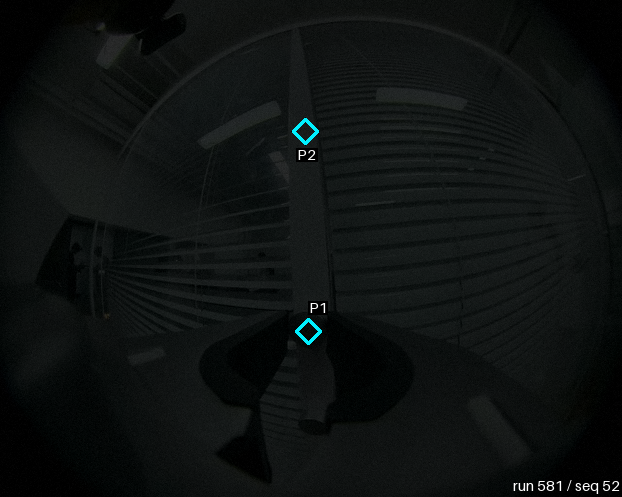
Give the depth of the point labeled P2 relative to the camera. around 0.141 m
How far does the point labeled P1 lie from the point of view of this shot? around 0.115 m
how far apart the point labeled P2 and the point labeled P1 around 0.204 m
